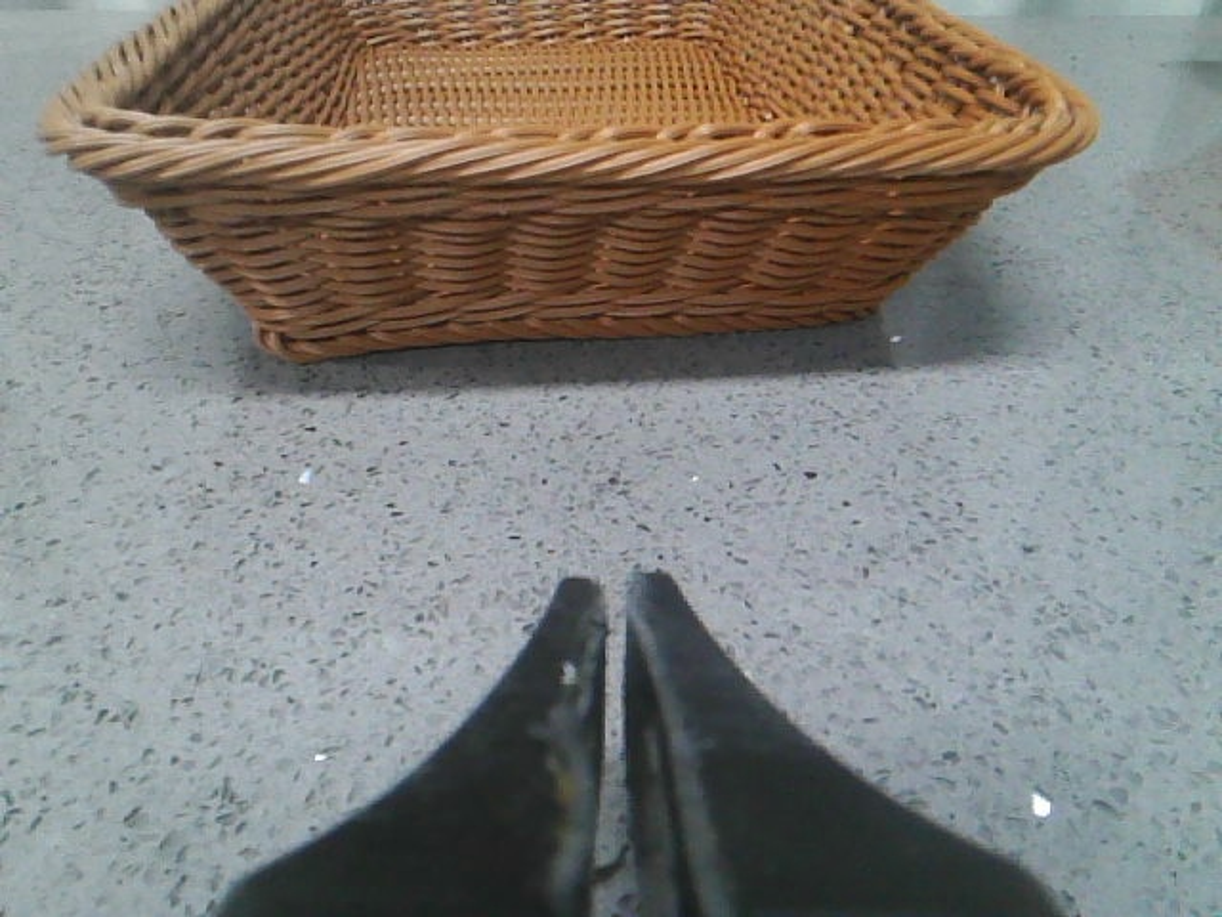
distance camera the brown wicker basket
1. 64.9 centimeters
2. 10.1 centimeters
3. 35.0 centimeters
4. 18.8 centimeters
4.
